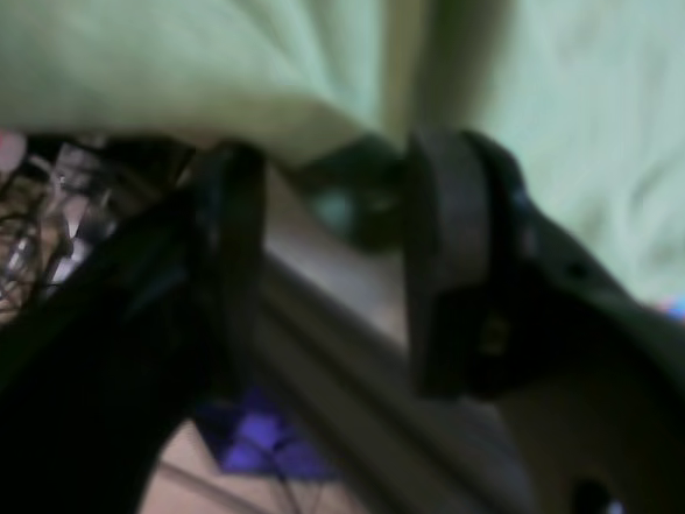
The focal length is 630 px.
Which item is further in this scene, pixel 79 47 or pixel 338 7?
pixel 338 7

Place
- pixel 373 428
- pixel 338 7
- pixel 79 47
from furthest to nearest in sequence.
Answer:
pixel 373 428 > pixel 338 7 > pixel 79 47

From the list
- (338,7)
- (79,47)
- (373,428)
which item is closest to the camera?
(79,47)

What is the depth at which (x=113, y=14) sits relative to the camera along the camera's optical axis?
3.75 inches

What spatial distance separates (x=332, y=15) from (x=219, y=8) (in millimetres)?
23

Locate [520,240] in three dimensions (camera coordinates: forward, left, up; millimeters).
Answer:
(86, -24, 2)

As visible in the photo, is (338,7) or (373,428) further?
(373,428)

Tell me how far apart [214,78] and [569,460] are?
75 millimetres

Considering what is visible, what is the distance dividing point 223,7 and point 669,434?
0.290 feet

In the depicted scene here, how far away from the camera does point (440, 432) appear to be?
30.2 cm

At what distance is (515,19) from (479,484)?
0.212 meters

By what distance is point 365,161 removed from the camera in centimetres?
11.1

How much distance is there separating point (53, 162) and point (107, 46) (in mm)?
770

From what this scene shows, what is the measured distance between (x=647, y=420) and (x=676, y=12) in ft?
0.466

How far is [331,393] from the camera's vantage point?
359 mm

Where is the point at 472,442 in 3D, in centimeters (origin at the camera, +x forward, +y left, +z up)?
(29.0, -5.8, -8.3)

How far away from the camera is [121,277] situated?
0.272 feet

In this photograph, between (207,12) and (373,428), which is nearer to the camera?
(207,12)

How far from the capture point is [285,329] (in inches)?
15.88

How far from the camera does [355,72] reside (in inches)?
4.81

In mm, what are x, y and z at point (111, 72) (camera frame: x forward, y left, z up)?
(96, 35, 28)

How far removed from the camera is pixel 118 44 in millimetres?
96

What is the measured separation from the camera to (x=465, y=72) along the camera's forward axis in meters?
0.127
